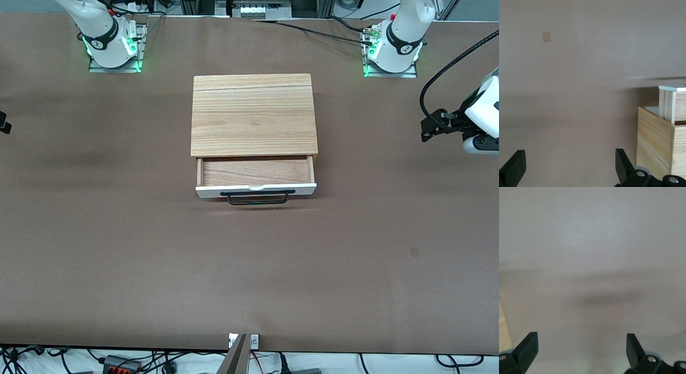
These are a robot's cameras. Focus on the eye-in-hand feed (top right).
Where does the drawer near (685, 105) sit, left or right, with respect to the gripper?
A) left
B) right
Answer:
B
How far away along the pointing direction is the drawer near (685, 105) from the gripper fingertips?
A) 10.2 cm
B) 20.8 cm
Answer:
B
